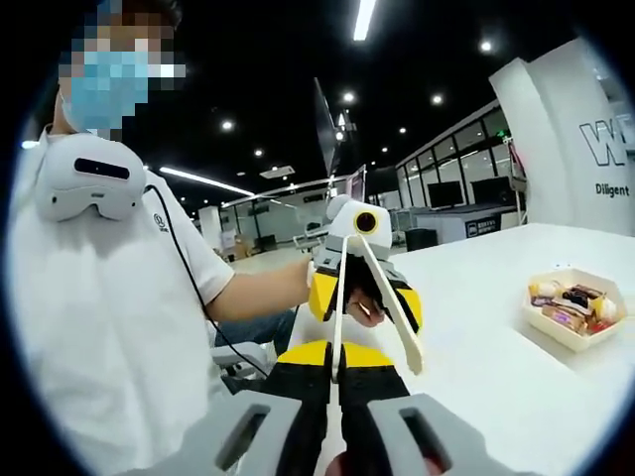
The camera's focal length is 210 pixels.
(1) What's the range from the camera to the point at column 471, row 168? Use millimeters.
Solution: 3128 millimeters
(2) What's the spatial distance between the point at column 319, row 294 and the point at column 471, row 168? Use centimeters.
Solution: 431.7 centimeters
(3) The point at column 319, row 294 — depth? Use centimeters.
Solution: 15.1 centimeters
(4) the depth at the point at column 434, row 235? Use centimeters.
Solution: 234.3 centimeters
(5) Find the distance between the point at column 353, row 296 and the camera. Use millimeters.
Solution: 238 millimeters
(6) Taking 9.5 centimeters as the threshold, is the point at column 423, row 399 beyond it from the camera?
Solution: no
